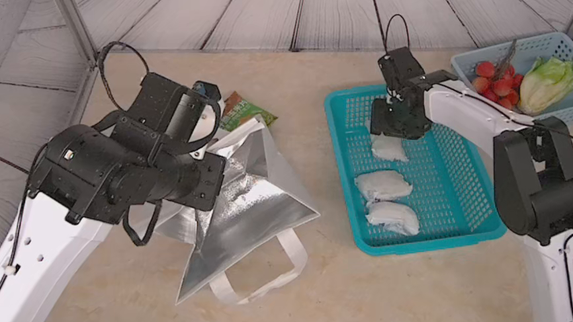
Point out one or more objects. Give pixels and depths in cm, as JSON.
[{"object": "green lettuce head", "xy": [548, 80], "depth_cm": 108.6}]
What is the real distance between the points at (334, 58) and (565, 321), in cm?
75.4
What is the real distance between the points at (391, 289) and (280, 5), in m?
0.65
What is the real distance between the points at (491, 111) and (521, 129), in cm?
6.1
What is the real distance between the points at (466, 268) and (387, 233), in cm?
14.8
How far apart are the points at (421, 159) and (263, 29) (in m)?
0.49
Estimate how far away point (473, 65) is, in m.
1.15
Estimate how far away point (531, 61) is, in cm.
114.6
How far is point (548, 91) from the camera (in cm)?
106.8
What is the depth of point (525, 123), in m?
0.62
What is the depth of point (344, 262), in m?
0.90
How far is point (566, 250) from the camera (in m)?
0.61
